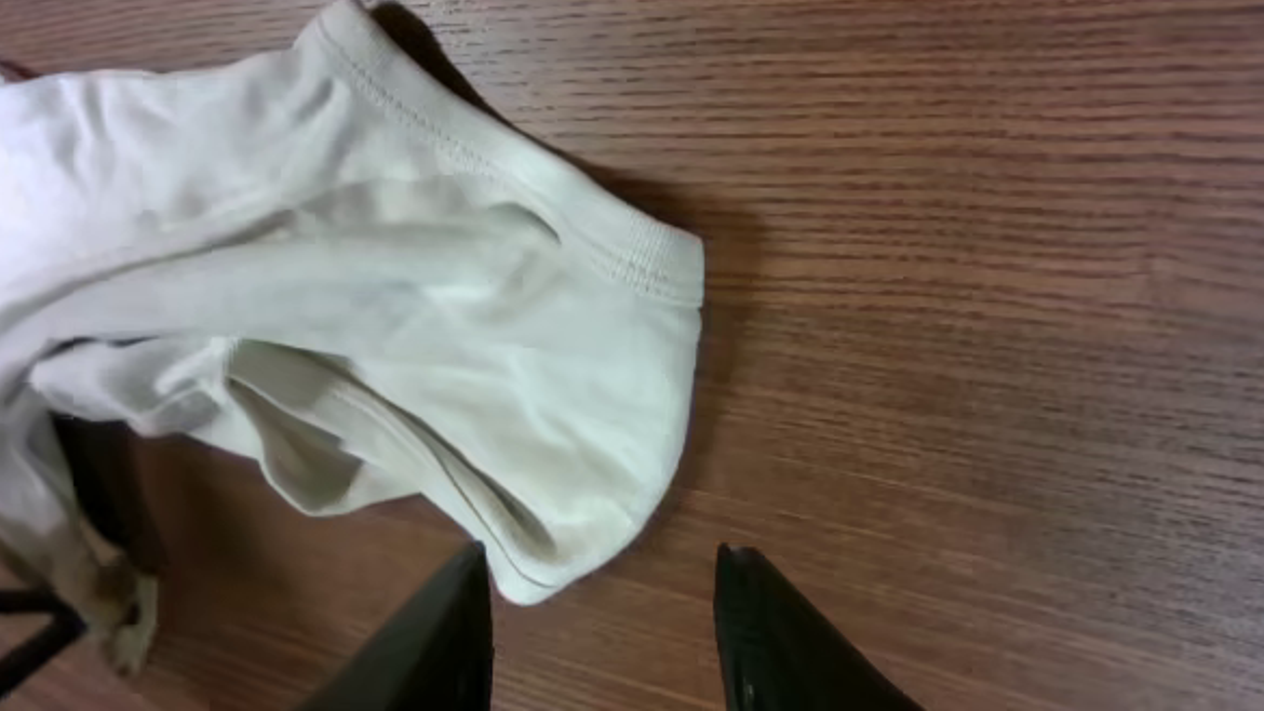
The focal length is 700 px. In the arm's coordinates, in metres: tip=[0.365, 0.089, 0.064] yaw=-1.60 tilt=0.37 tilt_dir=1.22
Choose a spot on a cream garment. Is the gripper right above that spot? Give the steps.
Cream garment: pixel (277, 264)
Where the gripper would land: (733, 377)
Gap right in the image ~ -0.128 m
Gap up in the image ~ 0.016 m
Image right, in the arm's axes = (cos(yaw), sin(yaw)) = (cos(-1.60), sin(-1.60)) = (-0.029, -1.000)
Image up, in the arm's axes = (-sin(yaw), cos(yaw)) = (1.000, -0.029)
Move = gap right * image right + gap up * image up = -0.128 * (-0.029, -1.000) + 0.016 * (1.000, -0.029) = (0.020, 0.128) m
New position = tip + move = (0.365, 0.089) + (0.020, 0.128) = (0.385, 0.217) m
Length of the move = sqrt(0.020**2 + 0.128**2) = 0.130 m
Lined up (within 0.02 m)? 0.130 >= 0.02, so no
